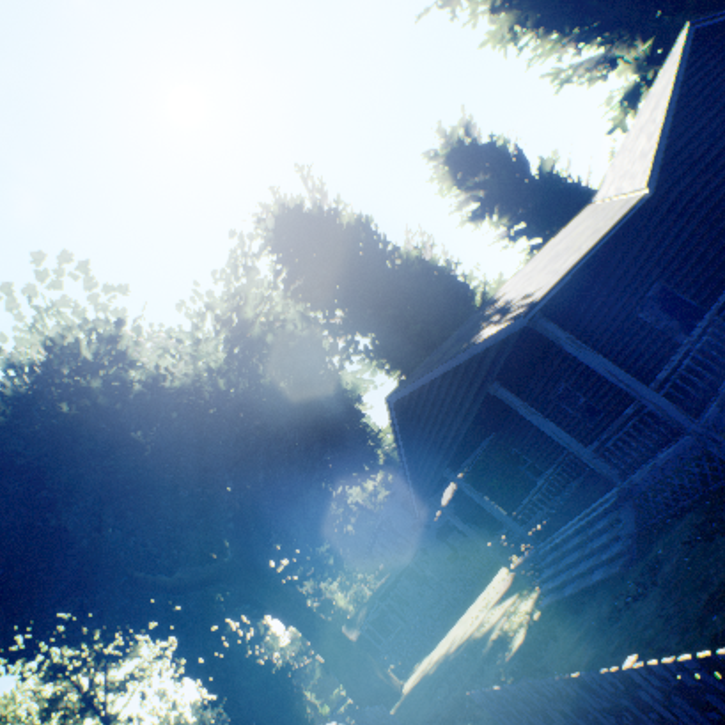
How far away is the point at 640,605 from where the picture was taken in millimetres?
9106

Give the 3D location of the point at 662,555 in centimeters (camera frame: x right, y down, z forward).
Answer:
(536, 352, 1013)

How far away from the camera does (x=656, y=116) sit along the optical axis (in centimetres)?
1453

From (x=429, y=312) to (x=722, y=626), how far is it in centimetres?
1943

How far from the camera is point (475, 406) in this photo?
45.6ft

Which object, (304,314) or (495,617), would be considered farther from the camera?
(304,314)

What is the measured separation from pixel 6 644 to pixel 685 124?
33.0 m

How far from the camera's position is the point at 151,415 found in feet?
90.5

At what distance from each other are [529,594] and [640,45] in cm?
1883

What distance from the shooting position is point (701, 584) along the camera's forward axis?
7.81 metres

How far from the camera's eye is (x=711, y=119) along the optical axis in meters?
14.8

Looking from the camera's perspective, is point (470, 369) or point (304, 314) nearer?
point (470, 369)

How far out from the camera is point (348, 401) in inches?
1087

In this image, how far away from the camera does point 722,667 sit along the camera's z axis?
3.33m

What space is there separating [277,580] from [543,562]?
828 inches

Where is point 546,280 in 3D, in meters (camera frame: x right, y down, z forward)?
(3.58, -1.52, 11.63)

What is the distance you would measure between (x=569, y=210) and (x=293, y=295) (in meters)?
15.0

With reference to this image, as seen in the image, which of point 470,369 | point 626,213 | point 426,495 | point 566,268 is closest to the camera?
point 566,268

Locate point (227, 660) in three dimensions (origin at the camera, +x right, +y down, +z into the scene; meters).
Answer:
(-5.60, 12.32, 21.84)

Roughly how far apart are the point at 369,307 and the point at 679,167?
1572 cm

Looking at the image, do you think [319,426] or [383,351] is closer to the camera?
[383,351]

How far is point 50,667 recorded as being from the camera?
1012 inches

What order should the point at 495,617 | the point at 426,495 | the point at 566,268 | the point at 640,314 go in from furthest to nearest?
the point at 495,617 > the point at 426,495 > the point at 640,314 > the point at 566,268
